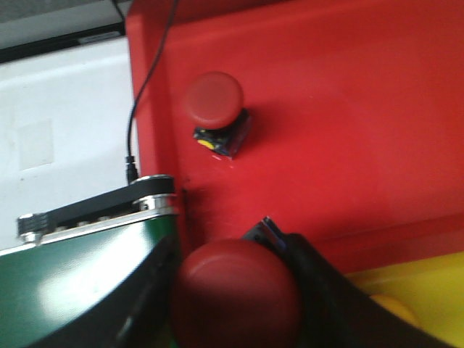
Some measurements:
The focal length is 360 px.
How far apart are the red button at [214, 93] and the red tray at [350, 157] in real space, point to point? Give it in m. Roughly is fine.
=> approx. 0.12 metres
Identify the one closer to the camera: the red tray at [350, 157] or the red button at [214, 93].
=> the red button
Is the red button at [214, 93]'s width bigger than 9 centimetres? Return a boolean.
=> false
